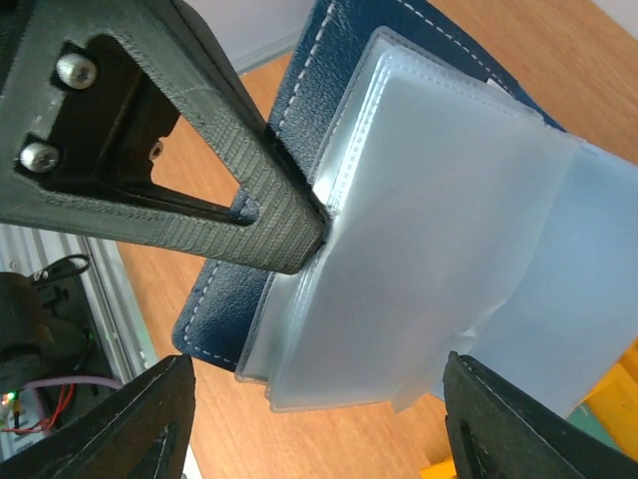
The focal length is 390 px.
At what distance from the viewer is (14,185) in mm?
84

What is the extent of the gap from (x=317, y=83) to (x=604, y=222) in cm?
9.4

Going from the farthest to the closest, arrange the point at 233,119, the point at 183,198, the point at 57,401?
1. the point at 57,401
2. the point at 183,198
3. the point at 233,119

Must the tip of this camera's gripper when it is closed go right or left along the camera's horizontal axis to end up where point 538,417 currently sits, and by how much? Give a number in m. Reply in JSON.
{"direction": "right", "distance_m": 0.035}

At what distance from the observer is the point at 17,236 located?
0.476 m

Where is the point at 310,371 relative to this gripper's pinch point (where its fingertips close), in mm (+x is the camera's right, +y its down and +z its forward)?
(-2, 2, 8)

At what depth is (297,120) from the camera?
9.2 cm

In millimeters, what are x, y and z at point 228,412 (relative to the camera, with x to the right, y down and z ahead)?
(-88, 176, 391)

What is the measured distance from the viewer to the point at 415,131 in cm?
8.5

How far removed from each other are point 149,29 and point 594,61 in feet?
1.968

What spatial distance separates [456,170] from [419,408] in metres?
0.346

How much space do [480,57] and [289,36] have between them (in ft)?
1.796

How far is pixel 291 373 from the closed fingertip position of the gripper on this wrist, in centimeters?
1.0

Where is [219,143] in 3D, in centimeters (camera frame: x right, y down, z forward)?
(-2.1, -2.1, 8.6)

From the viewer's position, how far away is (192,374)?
95 mm

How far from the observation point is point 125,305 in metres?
0.438

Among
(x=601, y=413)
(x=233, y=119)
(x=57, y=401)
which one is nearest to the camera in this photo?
(x=233, y=119)

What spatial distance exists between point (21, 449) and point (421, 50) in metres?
0.508

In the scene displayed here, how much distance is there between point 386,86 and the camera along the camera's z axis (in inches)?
3.15

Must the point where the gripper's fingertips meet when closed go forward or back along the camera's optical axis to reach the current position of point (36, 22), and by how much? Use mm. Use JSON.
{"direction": "back", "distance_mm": 20}

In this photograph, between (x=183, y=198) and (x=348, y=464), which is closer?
(x=183, y=198)

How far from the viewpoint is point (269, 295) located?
0.099 m

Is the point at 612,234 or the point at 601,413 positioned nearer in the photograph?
the point at 612,234

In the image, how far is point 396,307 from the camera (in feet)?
0.341

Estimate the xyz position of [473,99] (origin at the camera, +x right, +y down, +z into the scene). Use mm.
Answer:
(34, -30, 85)

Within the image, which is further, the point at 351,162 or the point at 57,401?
the point at 57,401

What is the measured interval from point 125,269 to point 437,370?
0.421 metres
